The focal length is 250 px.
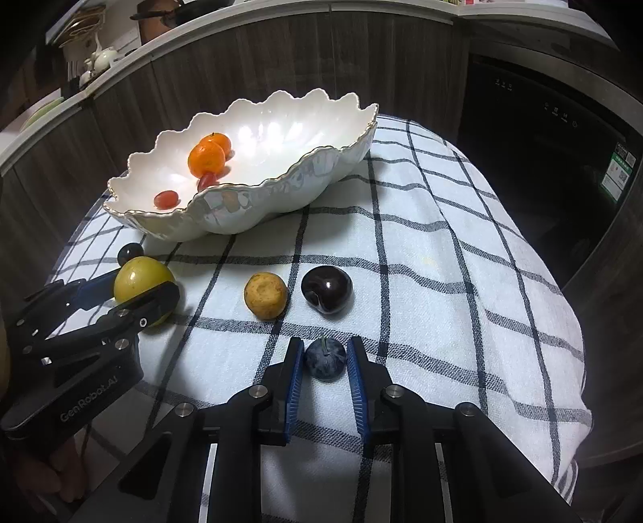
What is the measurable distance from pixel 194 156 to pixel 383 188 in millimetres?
202

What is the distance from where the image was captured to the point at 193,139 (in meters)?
0.272

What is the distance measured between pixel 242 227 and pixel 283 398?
118 millimetres

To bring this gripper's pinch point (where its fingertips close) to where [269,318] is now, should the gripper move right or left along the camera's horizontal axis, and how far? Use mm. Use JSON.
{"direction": "left", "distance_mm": 34}

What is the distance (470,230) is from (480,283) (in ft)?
0.171

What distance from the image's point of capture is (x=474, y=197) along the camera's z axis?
0.194 meters

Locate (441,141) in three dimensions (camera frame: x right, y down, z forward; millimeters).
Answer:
(162, -190, 282)

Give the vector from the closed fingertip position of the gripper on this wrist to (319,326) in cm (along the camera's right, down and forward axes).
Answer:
(-0.4, -0.9, 0.8)

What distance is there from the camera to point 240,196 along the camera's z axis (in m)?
0.127

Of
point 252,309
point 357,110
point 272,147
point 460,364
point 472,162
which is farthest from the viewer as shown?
point 472,162

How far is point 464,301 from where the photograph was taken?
125 mm

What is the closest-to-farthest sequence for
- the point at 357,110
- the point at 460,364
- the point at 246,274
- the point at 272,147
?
the point at 460,364, the point at 246,274, the point at 357,110, the point at 272,147

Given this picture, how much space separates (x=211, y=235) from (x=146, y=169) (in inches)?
5.99

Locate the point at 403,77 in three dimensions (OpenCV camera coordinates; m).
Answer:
(0.234, -0.594, 0.533)

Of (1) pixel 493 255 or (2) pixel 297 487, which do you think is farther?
(1) pixel 493 255

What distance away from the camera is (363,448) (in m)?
0.094

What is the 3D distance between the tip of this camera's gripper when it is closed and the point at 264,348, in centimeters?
3.5

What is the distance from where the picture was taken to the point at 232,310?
0.491ft

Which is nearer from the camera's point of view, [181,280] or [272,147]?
[181,280]

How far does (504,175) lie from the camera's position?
1.482ft

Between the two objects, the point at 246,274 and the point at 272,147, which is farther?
the point at 272,147

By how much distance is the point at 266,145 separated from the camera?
0.291 m

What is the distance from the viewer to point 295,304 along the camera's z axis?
148 millimetres

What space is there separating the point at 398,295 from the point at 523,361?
8.8cm

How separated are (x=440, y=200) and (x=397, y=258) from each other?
0.268 feet

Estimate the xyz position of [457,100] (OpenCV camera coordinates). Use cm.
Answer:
(41.3, -55.4, 54.7)

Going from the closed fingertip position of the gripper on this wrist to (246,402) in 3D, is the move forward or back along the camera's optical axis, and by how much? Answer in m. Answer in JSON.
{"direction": "back", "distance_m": 0.062}
